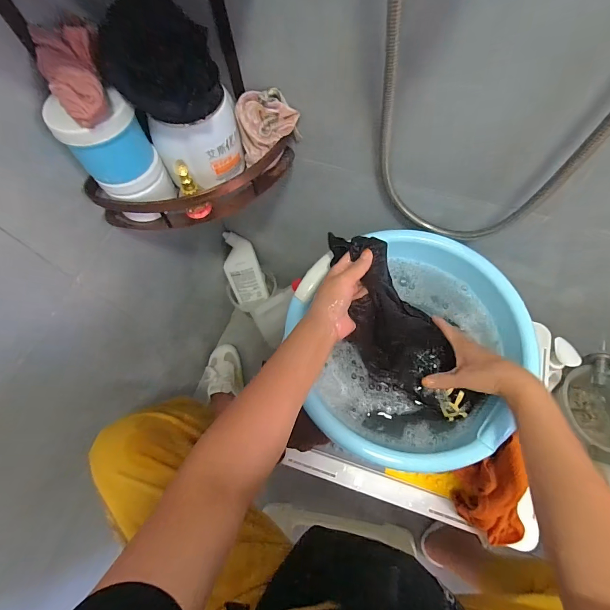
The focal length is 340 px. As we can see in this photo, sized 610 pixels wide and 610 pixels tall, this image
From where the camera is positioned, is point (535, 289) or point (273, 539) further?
point (535, 289)

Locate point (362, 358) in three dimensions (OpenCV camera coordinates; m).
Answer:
(0.087, 0.081, 0.515)

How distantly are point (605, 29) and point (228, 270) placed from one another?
0.77 metres

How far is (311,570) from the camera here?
418mm

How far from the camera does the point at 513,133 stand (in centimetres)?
39.8

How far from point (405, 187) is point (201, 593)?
520 mm

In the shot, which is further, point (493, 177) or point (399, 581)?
point (493, 177)

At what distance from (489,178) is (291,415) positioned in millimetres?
400

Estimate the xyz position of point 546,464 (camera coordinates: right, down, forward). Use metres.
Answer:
(0.245, 0.162, 0.344)

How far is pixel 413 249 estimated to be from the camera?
585 mm

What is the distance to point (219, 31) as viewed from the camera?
0.41m

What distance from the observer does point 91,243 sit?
50.2 centimetres

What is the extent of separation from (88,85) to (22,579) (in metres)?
0.73

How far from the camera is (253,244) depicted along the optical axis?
0.86 m

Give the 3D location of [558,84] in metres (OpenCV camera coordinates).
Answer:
(0.256, -0.222, 0.343)

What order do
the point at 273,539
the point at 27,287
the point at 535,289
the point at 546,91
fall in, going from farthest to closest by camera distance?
the point at 535,289, the point at 273,539, the point at 27,287, the point at 546,91

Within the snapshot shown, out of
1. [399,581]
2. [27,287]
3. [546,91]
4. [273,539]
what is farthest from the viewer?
[273,539]

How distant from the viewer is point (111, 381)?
25.34 inches

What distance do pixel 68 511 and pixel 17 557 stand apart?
82mm

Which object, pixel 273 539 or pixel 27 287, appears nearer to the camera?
pixel 27 287

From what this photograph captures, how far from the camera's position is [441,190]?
495 millimetres

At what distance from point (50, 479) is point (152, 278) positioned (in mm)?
388

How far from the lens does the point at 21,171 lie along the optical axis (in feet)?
1.21
